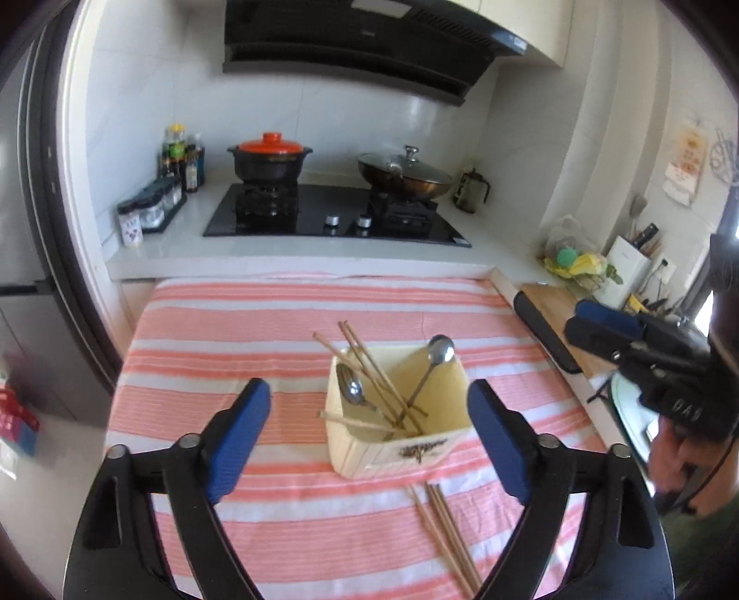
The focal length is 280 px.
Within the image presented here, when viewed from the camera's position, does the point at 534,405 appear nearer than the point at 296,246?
Yes

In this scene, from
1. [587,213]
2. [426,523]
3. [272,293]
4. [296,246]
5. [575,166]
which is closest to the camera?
[426,523]

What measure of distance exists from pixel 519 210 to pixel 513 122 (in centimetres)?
38.1

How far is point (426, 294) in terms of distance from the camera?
0.68 meters

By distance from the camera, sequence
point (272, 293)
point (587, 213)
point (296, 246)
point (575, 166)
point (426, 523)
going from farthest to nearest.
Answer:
1. point (587, 213)
2. point (575, 166)
3. point (296, 246)
4. point (272, 293)
5. point (426, 523)

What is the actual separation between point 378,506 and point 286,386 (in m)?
0.22

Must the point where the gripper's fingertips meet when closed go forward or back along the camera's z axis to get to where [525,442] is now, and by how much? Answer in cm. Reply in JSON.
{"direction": "back", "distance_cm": 5.4}

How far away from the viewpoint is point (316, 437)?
36.0 cm

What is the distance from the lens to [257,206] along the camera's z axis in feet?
2.39

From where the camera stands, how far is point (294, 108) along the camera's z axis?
840mm

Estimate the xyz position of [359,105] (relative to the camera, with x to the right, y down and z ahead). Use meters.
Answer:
(-0.030, -0.759, 0.887)

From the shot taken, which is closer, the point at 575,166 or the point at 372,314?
the point at 372,314

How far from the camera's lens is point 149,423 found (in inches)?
11.73

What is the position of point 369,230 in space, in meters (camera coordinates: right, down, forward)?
(0.007, -0.206, 0.761)

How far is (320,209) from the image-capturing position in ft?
2.67

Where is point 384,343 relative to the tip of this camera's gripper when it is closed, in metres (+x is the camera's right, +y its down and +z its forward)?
(0.033, 0.035, 0.398)

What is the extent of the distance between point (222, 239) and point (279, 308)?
24.4cm

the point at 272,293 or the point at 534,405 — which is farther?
the point at 272,293

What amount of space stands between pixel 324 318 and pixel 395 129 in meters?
0.87

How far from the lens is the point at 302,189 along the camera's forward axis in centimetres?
94.4

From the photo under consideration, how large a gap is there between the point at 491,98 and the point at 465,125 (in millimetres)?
199

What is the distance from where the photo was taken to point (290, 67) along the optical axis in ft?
2.20

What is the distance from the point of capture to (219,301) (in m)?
0.52

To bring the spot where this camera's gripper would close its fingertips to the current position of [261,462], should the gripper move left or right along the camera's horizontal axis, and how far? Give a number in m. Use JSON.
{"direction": "left", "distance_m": 0.137}

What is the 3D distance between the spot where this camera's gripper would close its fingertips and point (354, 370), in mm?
201

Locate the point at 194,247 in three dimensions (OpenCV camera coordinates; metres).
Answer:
(-0.394, -0.133, 0.558)

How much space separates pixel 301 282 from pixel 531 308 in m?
0.56
